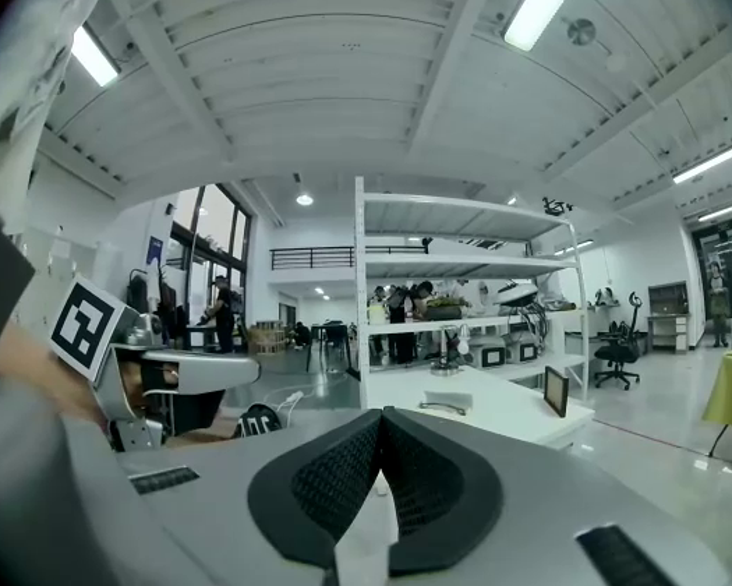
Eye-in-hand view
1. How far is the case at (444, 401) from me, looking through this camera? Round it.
That's 57 centimetres.
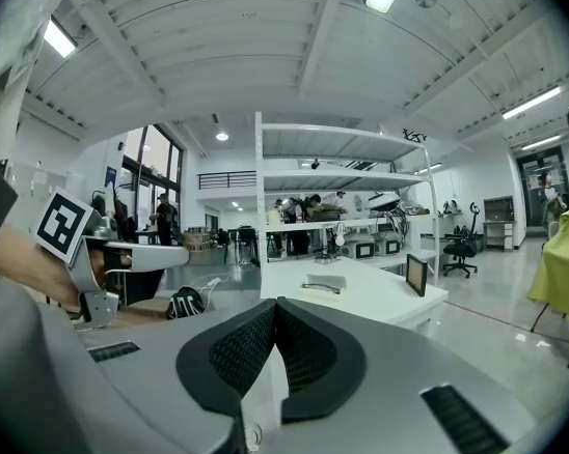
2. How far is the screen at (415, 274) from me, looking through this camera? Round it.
That's 44 centimetres.
